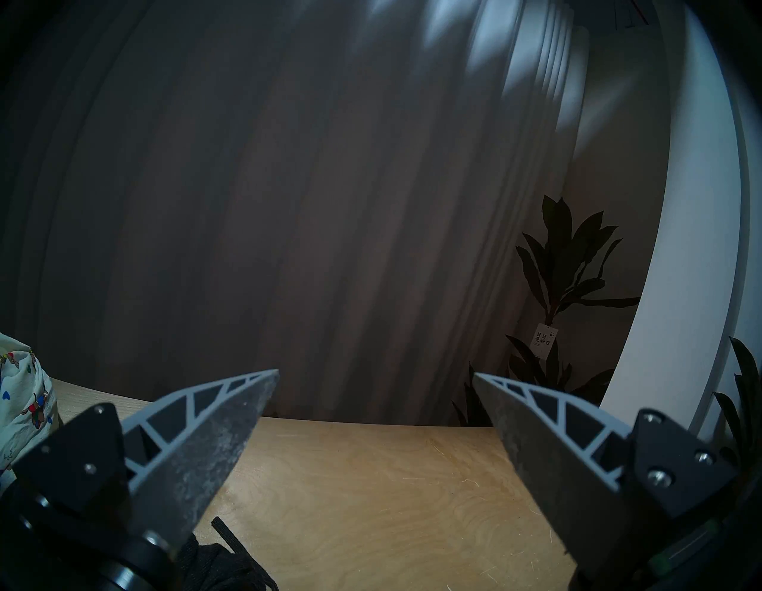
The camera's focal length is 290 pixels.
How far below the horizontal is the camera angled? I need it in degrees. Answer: 4 degrees
